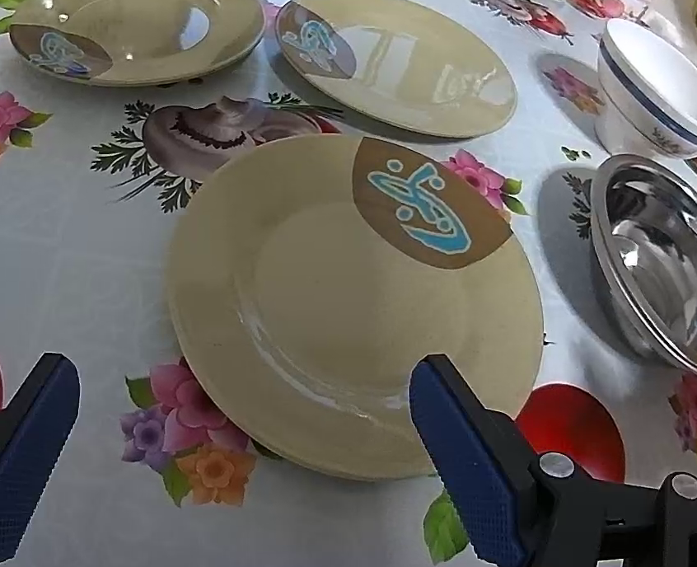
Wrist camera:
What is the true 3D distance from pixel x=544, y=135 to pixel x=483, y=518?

around 0.272 m

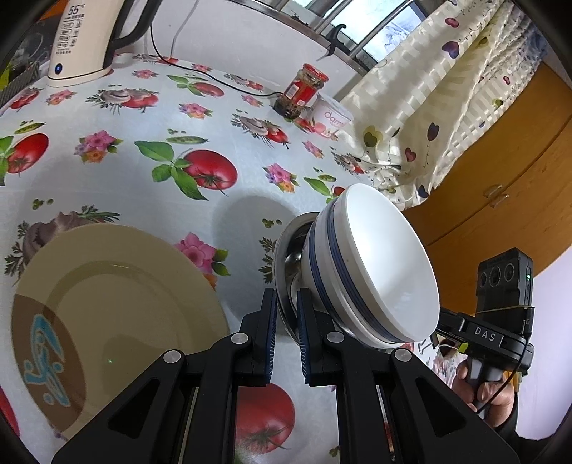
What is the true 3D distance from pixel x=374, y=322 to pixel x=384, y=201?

around 0.094 m

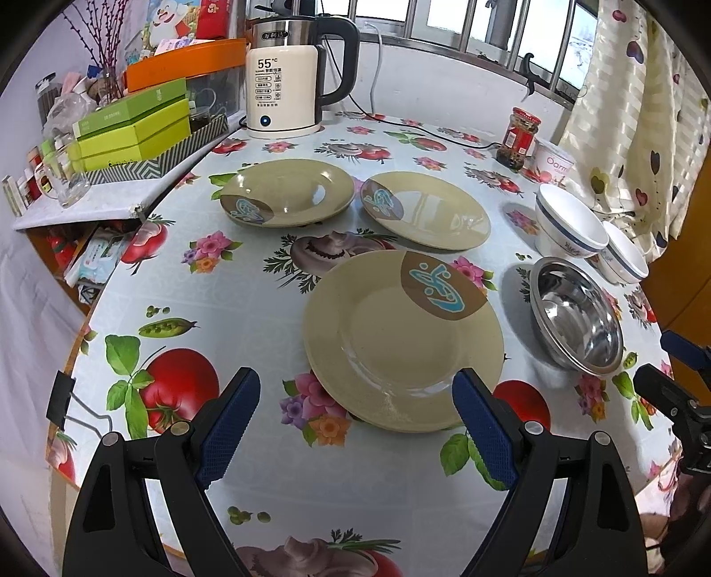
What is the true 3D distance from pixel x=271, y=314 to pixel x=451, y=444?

around 0.157 m

